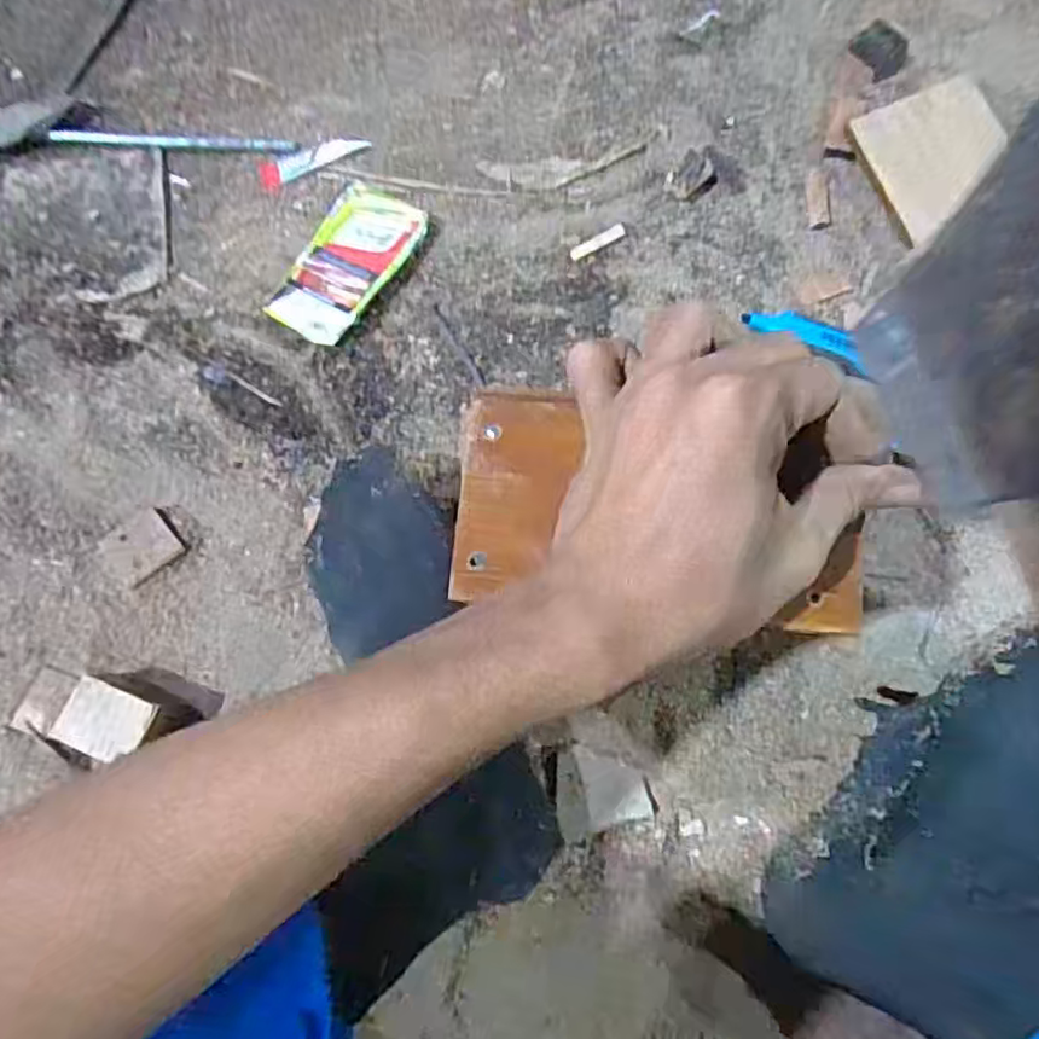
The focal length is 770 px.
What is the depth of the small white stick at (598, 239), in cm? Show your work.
Opposite edges: (570, 258), (625, 228)
True span ≈ 4.0 cm
Span in the image = √((625 - 570)² + (258 - 228)²) = 63 px
Depth = focal length · true span / span in the image = 770 · 4.0 / 63 = 48.9 cm
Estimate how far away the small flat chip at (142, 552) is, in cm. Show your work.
Opposite edges: (103, 570), (173, 522)
True span ≈ 5.0 cm
Span in the image = √((173 - 103)² + (570 - 522)²) = 85 px
Depth = focal length · true span / span in the image = 770 · 5.0 / 85 = 45.3 cm
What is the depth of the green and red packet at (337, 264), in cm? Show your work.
Opposite edges: (398, 198), (303, 339)
True span ≈ 10.8 cm
Span in the image = √((398 - 303)² + (339 - 198)²) = 170 px
Depth = focal length · true span / span in the image = 770 · 10.8 / 170 = 48.9 cm
